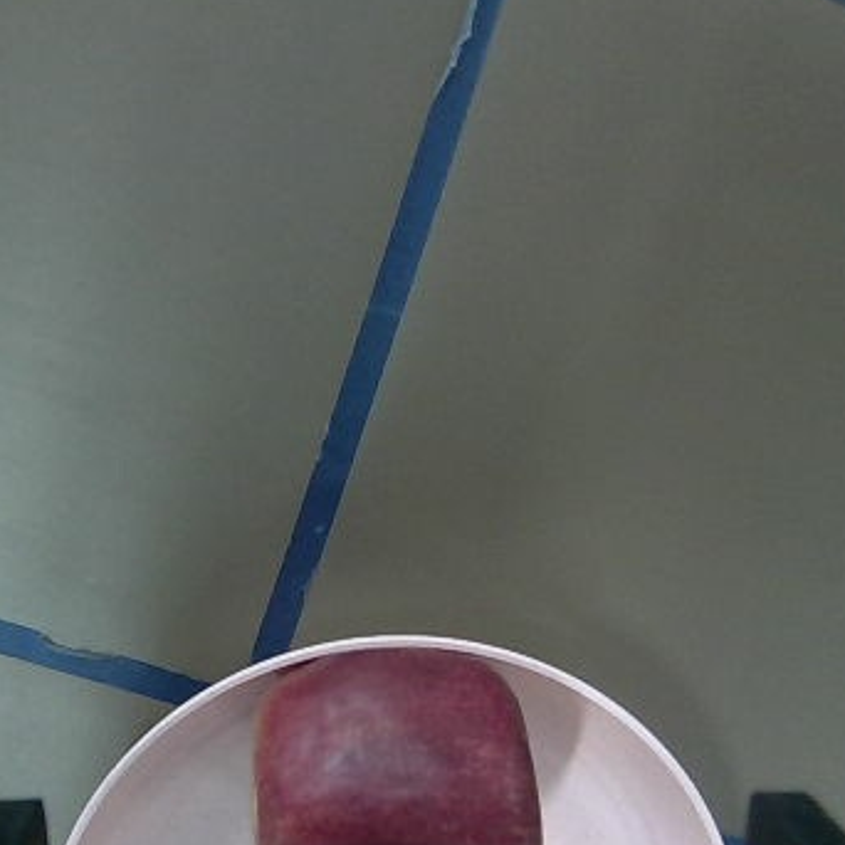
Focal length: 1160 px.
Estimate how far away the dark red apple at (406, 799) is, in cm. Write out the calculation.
True size ≈ 6.6 cm
Opposite edges: (255, 799), (537, 799)
Size in the image = 537 − 255 = 282 px
Depth = focal length × true size ÷ size in the image = 1160 × 6.6 ÷ 282 = 27.1 cm
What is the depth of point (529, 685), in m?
0.32
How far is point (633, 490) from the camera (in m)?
0.33
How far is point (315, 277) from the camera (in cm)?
31.4
